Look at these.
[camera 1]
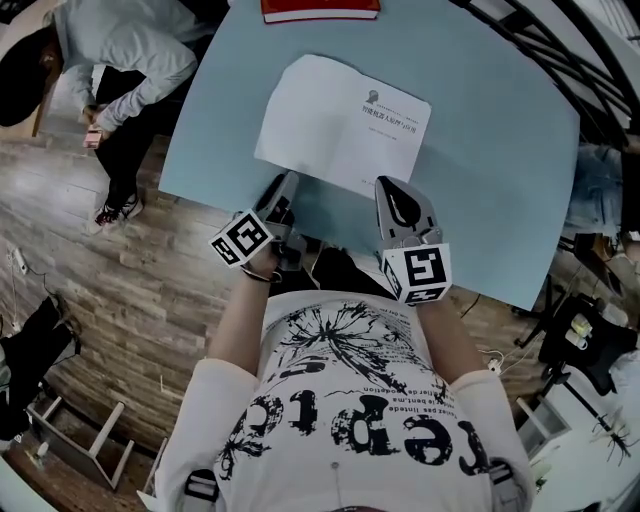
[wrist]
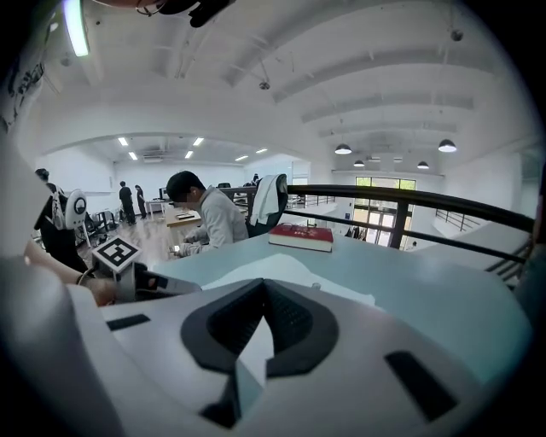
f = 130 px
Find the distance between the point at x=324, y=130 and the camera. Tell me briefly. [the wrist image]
Maybe 432.5 centimeters.
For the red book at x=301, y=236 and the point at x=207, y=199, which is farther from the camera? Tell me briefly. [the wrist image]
The point at x=207, y=199 sits farther back.
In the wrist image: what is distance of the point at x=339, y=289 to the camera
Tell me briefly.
About 26.8 centimeters.
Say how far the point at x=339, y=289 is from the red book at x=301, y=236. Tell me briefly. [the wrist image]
roughly 27.6 centimeters
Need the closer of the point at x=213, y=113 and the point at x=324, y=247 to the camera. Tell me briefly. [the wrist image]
The point at x=324, y=247 is nearer.
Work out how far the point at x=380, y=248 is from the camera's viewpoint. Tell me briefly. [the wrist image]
That's 45.4 centimeters.
